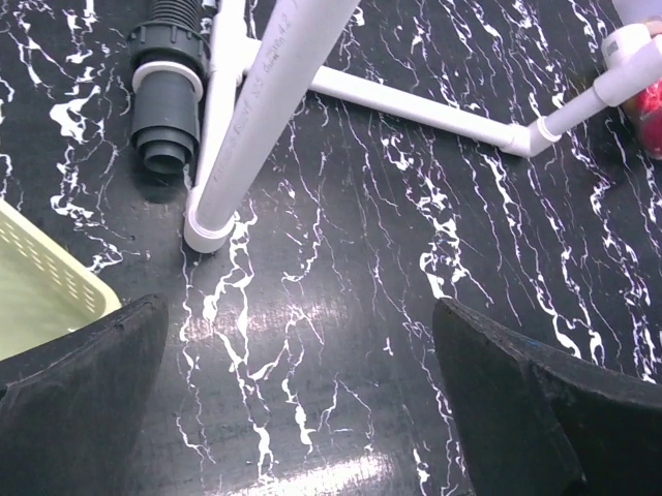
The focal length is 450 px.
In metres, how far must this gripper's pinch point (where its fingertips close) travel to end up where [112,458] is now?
0.07

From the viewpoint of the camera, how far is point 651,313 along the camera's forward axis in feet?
1.83

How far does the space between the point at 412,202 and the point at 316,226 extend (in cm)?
11.6

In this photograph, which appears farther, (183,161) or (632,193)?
(632,193)

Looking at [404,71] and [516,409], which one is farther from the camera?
[404,71]

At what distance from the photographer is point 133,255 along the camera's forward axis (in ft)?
1.11

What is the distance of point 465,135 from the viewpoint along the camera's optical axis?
518 millimetres

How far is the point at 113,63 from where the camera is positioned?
0.39 meters

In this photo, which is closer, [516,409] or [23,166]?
[516,409]

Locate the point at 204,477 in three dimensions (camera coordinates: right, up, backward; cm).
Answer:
(-8.9, -16.2, -30.7)

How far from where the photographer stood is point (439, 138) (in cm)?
51.4

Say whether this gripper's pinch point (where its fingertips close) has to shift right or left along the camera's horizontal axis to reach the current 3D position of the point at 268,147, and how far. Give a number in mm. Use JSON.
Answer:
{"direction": "left", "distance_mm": 21}

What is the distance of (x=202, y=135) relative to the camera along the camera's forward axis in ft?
1.23

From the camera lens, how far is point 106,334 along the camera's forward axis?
102 millimetres

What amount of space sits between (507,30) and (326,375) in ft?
1.82

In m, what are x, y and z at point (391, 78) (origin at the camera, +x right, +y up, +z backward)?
(0.068, 0.195, -0.517)

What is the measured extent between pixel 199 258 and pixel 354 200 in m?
0.16

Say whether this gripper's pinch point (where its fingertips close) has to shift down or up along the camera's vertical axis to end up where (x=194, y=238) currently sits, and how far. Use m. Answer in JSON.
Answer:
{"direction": "up", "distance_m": 0.026}

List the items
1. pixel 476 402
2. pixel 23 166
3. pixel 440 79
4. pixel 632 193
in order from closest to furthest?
pixel 476 402 < pixel 23 166 < pixel 440 79 < pixel 632 193

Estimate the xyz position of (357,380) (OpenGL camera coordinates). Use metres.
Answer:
(0.022, -0.112, -0.377)

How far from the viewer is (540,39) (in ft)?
2.19

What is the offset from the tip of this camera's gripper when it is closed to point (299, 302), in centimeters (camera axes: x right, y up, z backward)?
(-1.6, -2.7, -23.2)

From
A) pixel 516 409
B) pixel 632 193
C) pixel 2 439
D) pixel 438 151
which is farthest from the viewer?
pixel 632 193

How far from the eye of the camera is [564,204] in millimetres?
563

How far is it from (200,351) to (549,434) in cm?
29.2

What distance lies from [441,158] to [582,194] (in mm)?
215

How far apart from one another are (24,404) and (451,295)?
41.2cm
